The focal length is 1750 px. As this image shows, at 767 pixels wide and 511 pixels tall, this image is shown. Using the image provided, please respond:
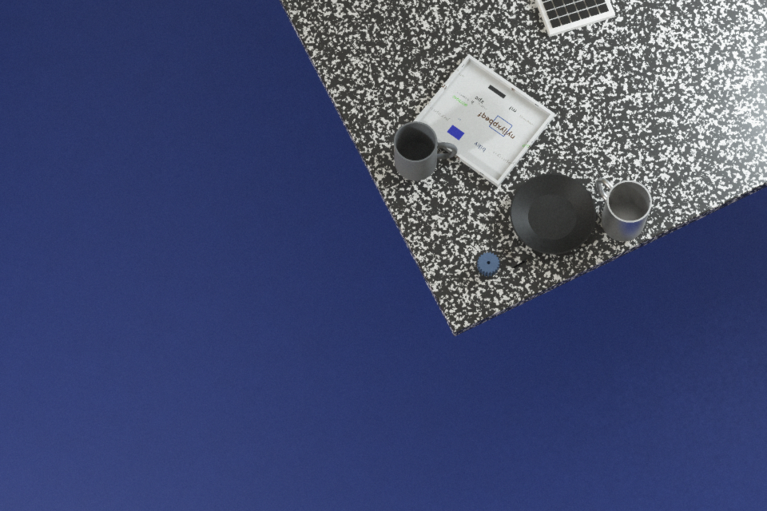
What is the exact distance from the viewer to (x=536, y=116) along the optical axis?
10.585 feet

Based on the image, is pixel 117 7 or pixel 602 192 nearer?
pixel 602 192

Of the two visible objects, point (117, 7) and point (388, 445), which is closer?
point (388, 445)

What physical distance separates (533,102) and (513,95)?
41 millimetres

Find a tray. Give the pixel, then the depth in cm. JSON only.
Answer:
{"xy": [485, 119], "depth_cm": 322.7}

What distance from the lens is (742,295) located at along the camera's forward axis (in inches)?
159.72

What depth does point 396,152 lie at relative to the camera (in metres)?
3.111

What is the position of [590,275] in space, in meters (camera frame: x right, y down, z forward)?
(0.482, 0.047, 4.079)

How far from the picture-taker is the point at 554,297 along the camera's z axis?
406.4 cm

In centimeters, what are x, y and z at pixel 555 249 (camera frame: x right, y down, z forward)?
(30.7, -1.1, 313.2)

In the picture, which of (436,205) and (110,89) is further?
(110,89)

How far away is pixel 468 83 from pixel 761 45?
55.1 cm

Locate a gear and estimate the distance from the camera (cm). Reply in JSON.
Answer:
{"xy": [488, 264], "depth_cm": 312.3}

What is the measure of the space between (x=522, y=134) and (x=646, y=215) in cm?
30.0

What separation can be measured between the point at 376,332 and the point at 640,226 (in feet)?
3.564

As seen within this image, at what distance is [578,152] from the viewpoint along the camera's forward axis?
126.25 inches

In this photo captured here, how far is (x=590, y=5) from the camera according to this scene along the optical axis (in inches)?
129.03

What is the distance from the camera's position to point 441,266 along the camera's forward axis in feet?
10.319

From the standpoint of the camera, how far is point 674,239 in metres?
4.102
